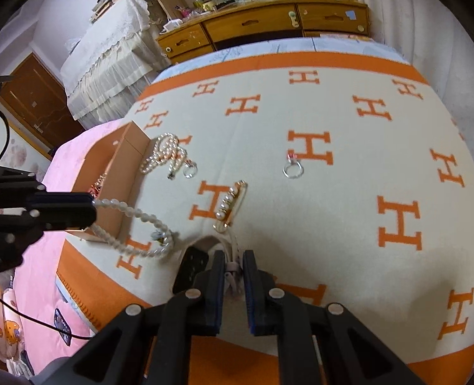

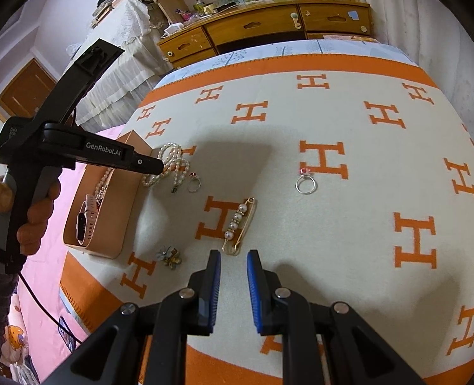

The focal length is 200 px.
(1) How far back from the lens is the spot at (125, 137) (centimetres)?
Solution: 25.5
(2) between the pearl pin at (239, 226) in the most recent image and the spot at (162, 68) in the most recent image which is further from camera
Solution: spot at (162, 68) in the most recent image
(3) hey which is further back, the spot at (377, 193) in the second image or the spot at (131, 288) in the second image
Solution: spot at (131, 288) in the second image
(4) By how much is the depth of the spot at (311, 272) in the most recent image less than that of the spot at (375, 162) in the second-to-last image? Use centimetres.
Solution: 2.5
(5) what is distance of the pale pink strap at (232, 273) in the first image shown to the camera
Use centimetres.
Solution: 11.2
